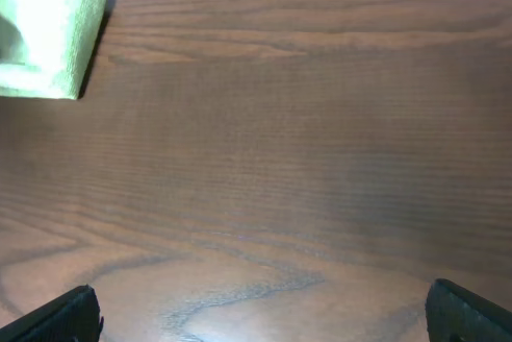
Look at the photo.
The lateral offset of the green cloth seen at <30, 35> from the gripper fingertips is 23.3 cm to the left.
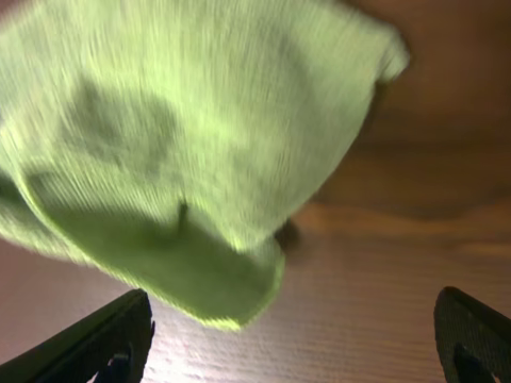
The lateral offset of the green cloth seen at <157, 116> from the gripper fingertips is 5.9 cm to the left.
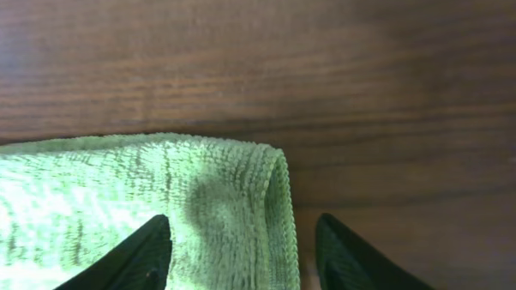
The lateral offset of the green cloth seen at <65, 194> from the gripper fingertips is 7.6 cm to the left.
